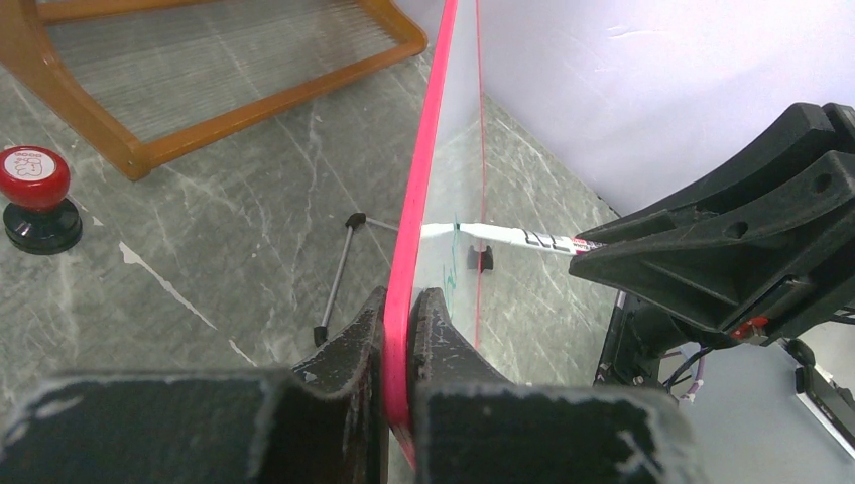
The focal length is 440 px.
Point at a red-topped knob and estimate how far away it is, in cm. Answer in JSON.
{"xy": [33, 168], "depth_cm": 25.5}
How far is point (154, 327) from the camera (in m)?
0.31
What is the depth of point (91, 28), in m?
0.41
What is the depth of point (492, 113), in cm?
72.3
